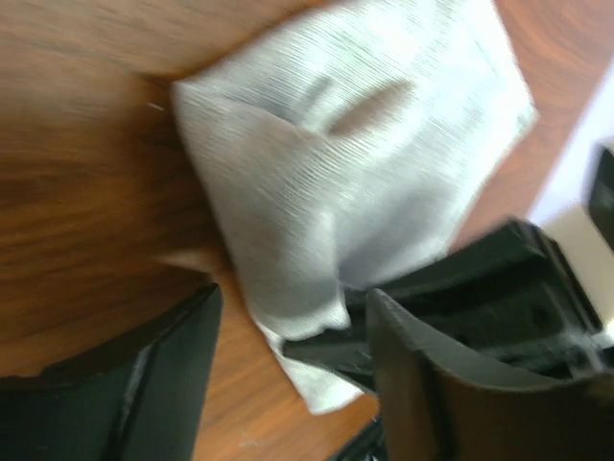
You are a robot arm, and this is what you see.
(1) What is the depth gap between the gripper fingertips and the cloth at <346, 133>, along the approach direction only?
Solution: 4.3 centimeters.
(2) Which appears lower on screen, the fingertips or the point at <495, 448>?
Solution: The point at <495, 448>.
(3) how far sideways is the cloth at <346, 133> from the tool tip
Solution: Right 2.1 centimeters.
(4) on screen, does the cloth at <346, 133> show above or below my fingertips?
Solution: Above.
